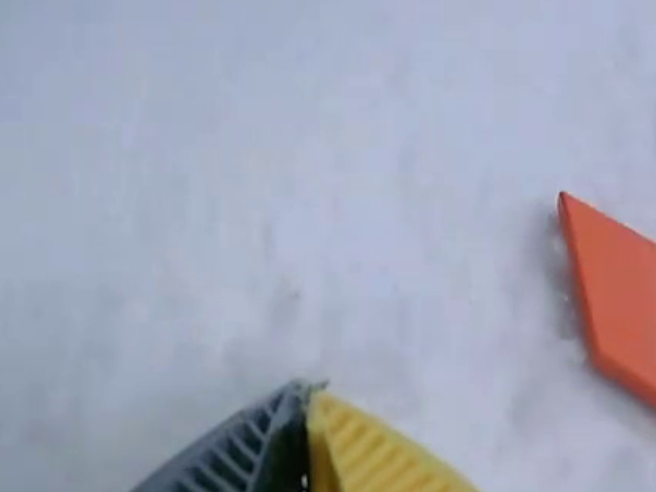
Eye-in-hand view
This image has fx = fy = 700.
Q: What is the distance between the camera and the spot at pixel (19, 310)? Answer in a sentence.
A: The distance between the lens and the spot at pixel (19, 310) is 0.20 m.
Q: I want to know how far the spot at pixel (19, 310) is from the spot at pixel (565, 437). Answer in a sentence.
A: The distance separating the spot at pixel (19, 310) and the spot at pixel (565, 437) is roughly 0.15 m.
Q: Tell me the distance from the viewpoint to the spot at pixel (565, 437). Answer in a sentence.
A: The distance between the camera and the spot at pixel (565, 437) comes out to 0.16 m.
